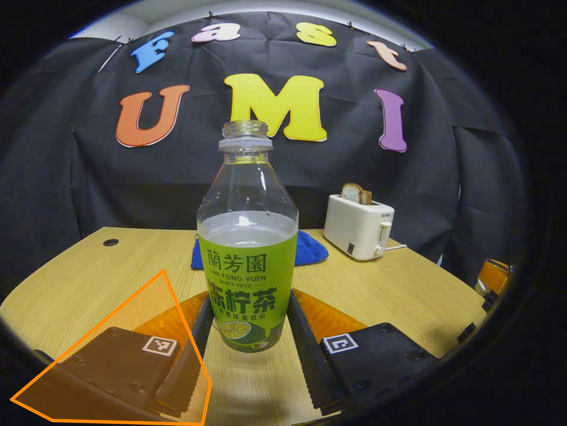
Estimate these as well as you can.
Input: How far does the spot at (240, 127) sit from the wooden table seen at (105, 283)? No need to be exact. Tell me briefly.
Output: It's about 39 cm.
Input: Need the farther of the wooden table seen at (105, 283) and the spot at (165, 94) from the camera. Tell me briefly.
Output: The spot at (165, 94) is more distant.
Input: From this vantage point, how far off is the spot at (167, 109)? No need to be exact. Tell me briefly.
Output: About 45 cm.
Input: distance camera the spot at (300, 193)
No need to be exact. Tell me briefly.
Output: Roughly 57 cm.
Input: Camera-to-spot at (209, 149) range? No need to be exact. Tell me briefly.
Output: It's 50 cm away.
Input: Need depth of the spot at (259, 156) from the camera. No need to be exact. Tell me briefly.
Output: 10 cm, roughly.
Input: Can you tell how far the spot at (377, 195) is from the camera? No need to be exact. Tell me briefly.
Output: Around 64 cm.
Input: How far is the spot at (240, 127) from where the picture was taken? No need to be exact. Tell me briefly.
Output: About 9 cm.
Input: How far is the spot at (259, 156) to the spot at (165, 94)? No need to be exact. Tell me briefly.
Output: They're about 66 cm apart.
